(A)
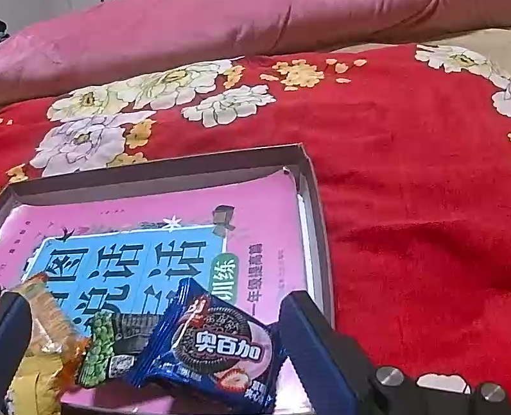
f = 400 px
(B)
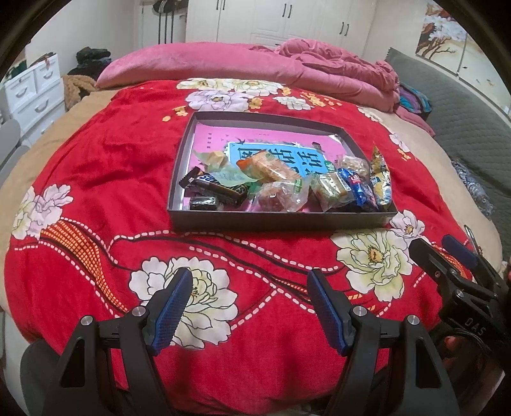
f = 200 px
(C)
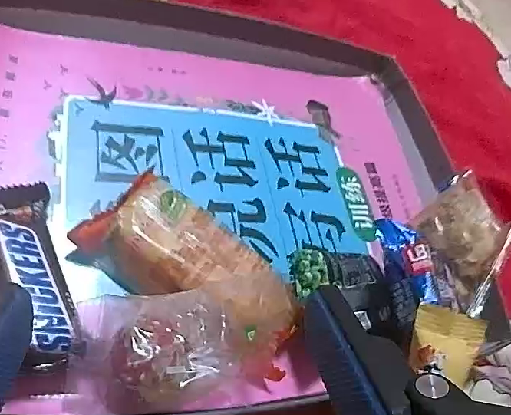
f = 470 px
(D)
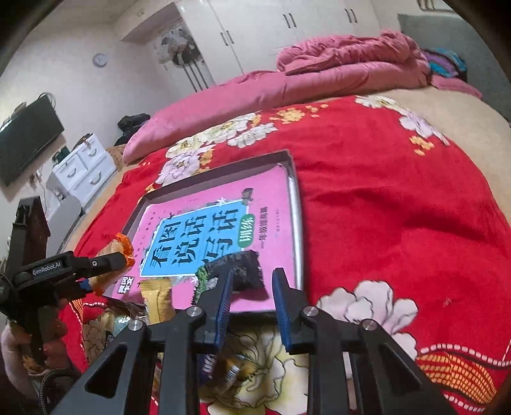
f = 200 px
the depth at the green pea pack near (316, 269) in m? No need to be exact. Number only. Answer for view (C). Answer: 0.21
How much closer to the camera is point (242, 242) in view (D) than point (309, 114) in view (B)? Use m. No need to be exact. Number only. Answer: 0.17
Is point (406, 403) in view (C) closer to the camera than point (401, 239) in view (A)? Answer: Yes
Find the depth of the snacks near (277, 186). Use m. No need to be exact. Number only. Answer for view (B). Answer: 0.20
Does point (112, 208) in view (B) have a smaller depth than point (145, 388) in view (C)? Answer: No
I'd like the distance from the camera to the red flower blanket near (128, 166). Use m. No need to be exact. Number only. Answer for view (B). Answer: 0.25
